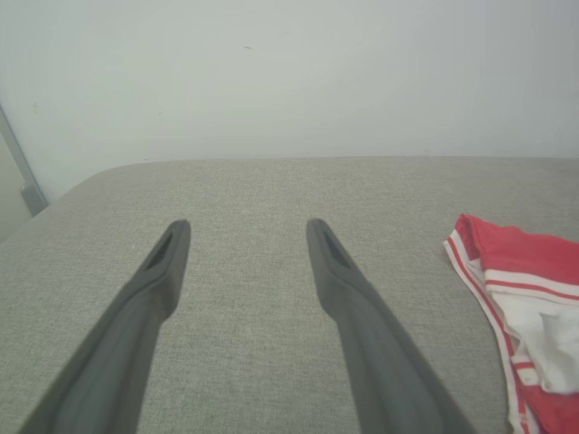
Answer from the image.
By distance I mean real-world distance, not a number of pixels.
(1) What's the straight distance from the point at <202, 360> over to the point at <436, 305>?
Solution: They're about 0.182 m apart.
(2) Between the point at <202, 360> and the point at <436, 305>, which is further from where the shot was taken?
Solution: The point at <436, 305>, it's more distant.
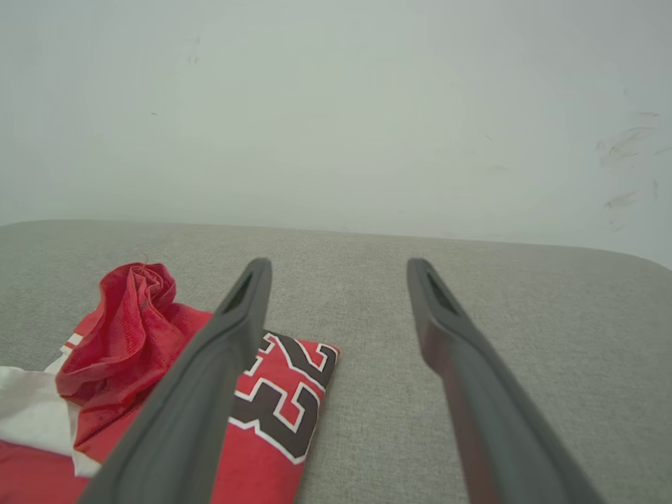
(3) What's the straight distance from the point at <273, 24> over to the point at <563, 51>?
Solution: They're about 0.465 m apart.
(4) Between the point at <95, 204> and the point at <26, 463>, which is further from where the shot was taken?
Solution: The point at <95, 204>, it's more distant.
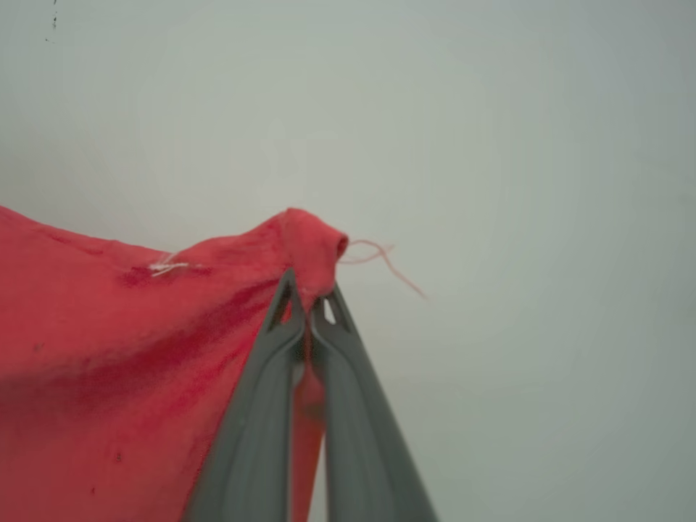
(5) What's the straight distance from the point at <481, 83> over to the point at <517, 164>?
Solution: They're about 0.077 m apart.
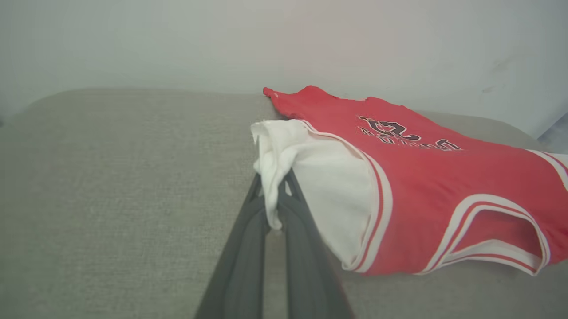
(6) What's the straight distance from the point at <93, 229> over to the point at <118, 211>?
Solution: They're about 0.024 m apart.
